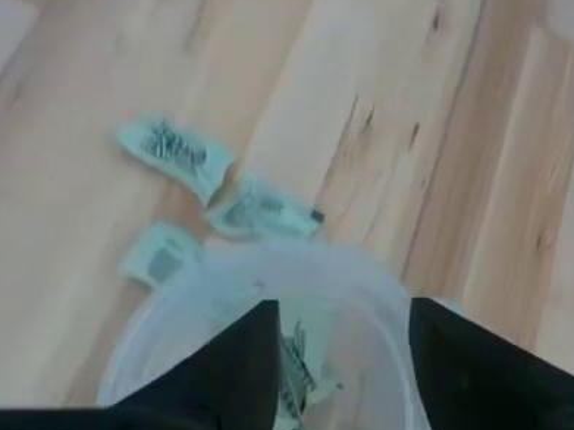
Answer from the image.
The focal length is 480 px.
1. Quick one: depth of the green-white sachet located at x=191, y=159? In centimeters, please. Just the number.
24.2
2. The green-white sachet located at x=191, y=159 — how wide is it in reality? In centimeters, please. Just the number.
2.5
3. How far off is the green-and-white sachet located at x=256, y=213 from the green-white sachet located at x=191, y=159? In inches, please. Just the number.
1.7
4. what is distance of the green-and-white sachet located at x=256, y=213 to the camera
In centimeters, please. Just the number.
23.7
